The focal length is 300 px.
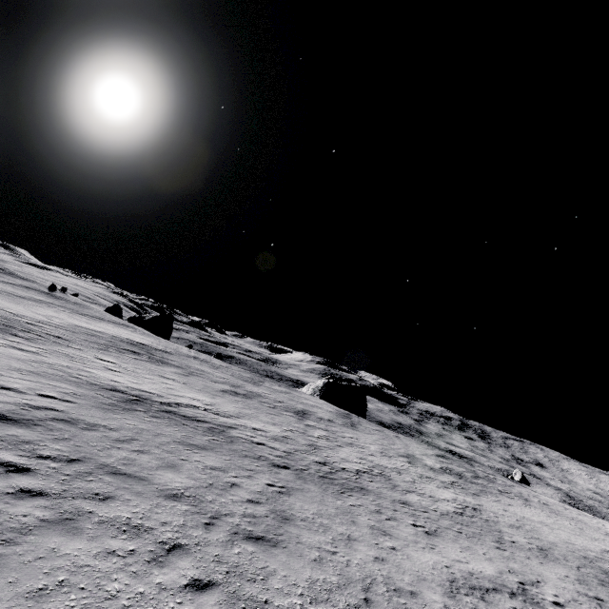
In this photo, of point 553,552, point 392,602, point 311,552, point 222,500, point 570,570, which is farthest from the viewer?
point 553,552

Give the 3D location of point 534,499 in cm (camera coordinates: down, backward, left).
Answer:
(1935, -3028, -2285)

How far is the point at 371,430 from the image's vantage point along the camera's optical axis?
38969mm

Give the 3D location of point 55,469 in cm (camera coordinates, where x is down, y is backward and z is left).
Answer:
(411, -759, 620)

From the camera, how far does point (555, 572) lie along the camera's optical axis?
1338 cm

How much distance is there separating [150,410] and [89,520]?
31.3 feet

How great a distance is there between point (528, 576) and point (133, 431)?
647 inches

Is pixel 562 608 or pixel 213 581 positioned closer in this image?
pixel 213 581

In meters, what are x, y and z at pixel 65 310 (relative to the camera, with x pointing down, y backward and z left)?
(0.93, -45.66, 35.88)

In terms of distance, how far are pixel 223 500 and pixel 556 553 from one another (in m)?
18.6

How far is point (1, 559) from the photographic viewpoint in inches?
187

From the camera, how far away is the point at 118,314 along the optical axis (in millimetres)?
70250

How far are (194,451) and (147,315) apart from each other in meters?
76.2

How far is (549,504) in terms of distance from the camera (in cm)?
3002

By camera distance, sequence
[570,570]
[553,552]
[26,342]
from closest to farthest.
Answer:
[570,570] < [553,552] < [26,342]

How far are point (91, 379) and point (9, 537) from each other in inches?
538

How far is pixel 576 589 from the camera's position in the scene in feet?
40.3

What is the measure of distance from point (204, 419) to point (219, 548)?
36.2 feet

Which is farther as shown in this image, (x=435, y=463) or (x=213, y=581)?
(x=435, y=463)

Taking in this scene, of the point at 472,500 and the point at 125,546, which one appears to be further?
the point at 472,500

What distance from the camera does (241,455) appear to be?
13.6 meters

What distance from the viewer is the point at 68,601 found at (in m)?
4.50

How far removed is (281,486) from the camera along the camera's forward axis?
11.8 metres
